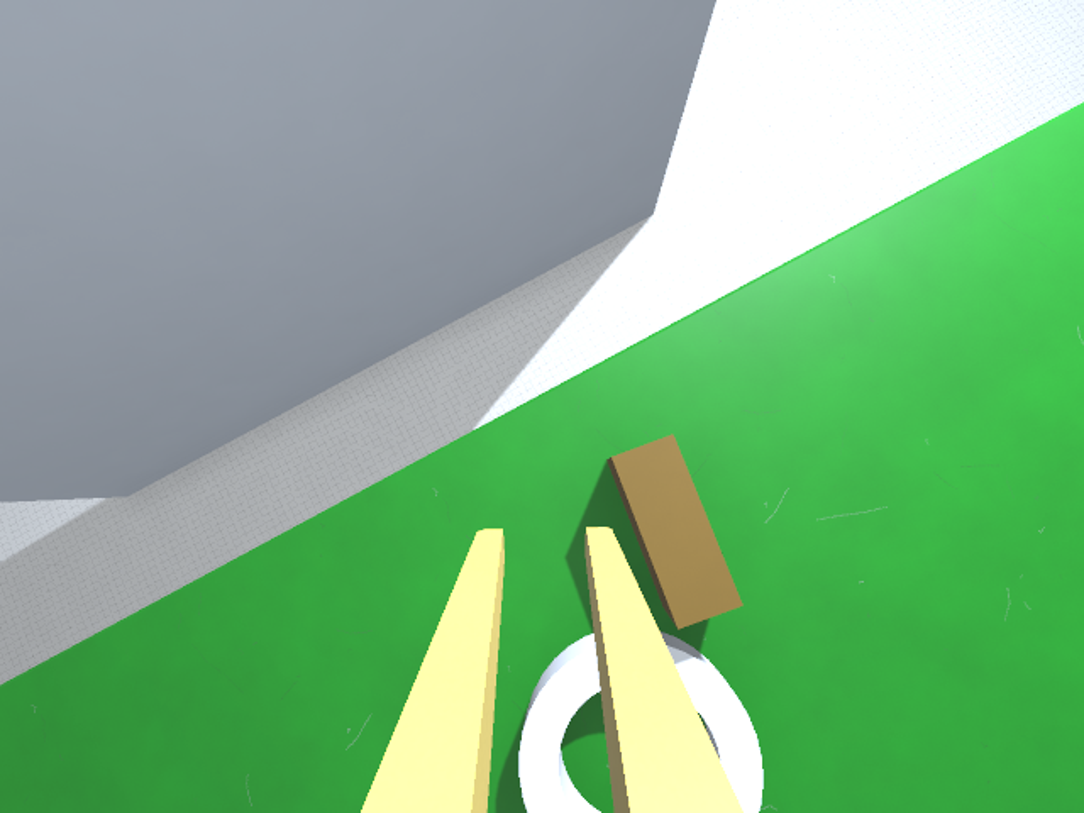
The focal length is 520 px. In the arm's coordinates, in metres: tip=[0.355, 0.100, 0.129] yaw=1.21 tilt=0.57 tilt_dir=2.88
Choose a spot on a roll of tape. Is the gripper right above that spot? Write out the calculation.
Roll of tape: at (581, 681)
Spot straight below the gripper: (564, 500)
Error right in the image ~ 0.006 m
Error up in the image ~ -0.085 m
Image right, in the arm's axes = (cos(yaw), sin(yaw)) = (cos(1.21), sin(1.21)) = (0.353, 0.936)
Image up, in the arm's axes = (-sin(yaw), cos(yaw)) = (-0.936, 0.353)
Move = error right * image right + error up * image up = 0.006 * (0.353, 0.936) + (-0.085) * (-0.936, 0.353) = (0.082, -0.024) m
New position = tip + move = (0.355, 0.100) + (0.082, -0.024) = (0.437, 0.076) m
Distance to move = sqrt(0.082**2 + (-0.024)**2) = 0.085 m
Lined up (within 0.02 m)? 0.085 >= 0.02, so no
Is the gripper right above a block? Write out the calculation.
Block: at (674, 532)
Spot straight below the gripper: (564, 500)
Error right in the image ~ 0.051 m
Error up in the image ~ -0.014 m
Image right, in the arm's axes = (cos(yaw), sin(yaw)) = (cos(1.21), sin(1.21)) = (0.353, 0.936)
Image up, in the arm's axes = (-sin(yaw), cos(yaw)) = (-0.936, 0.353)
Move = error right * image right + error up * image up = 0.051 * (0.353, 0.936) + (-0.014) * (-0.936, 0.353) = (0.031, 0.043) m
New position = tip + move = (0.355, 0.100) + (0.031, 0.043) = (0.386, 0.143) m
Distance to move = sqrt(0.031**2 + 0.043**2) = 0.053 m
Lined up (within 0.02 m)? 0.053 >= 0.02, so no
